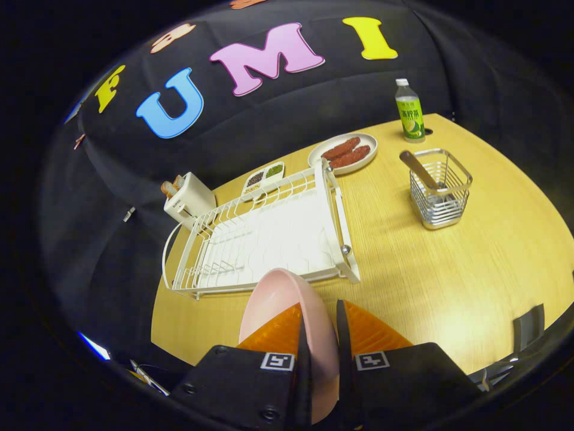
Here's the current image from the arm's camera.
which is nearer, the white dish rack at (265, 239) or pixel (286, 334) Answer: Should be pixel (286, 334).
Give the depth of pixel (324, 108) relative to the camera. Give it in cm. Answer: 62.1 centimeters or so.
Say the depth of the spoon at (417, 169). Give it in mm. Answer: The camera is 175 millimeters from the spoon at (417, 169).
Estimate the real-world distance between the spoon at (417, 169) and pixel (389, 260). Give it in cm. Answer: approx 16.5 centimeters
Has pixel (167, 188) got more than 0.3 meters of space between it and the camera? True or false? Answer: True.
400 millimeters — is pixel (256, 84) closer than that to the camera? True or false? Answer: False.
